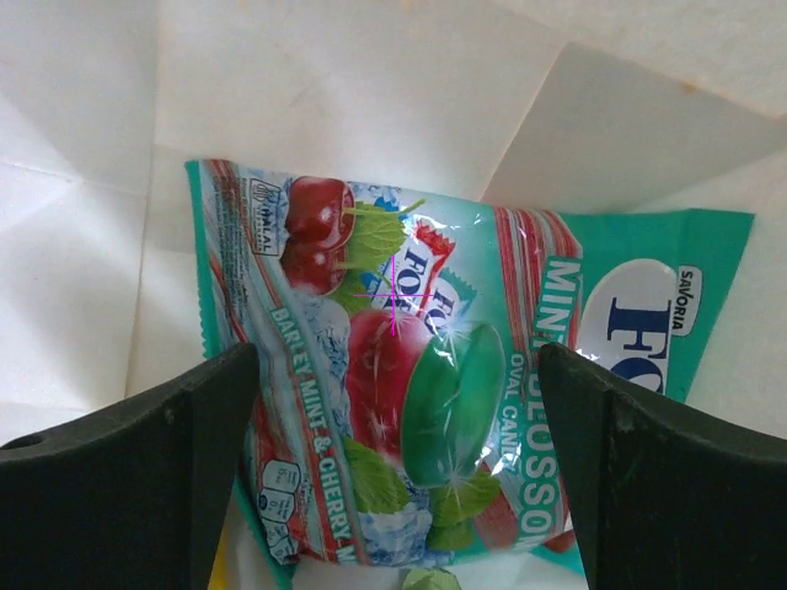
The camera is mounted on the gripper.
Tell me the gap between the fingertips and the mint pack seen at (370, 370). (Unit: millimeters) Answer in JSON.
{"value_mm": 17}

